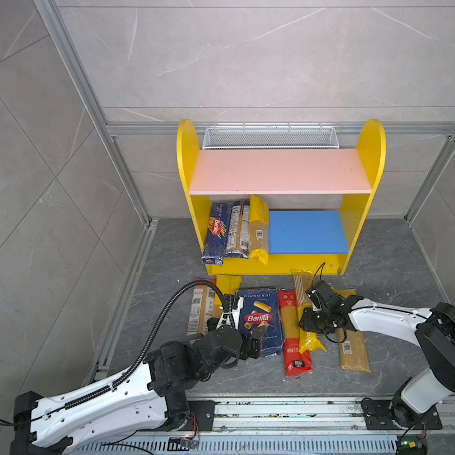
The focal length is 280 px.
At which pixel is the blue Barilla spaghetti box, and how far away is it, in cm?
(215, 242), 91.4 cm
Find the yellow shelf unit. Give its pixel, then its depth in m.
(330, 192), 0.738 m
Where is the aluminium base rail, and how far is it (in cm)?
(290, 425), 74.1 cm
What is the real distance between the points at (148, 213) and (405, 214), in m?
1.166
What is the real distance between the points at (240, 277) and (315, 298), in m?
0.361
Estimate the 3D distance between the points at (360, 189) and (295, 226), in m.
0.318
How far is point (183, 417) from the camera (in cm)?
65.2
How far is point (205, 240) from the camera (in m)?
0.912
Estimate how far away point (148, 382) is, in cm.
47.6
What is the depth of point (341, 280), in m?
1.034
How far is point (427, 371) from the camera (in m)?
0.522
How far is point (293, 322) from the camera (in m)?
0.889
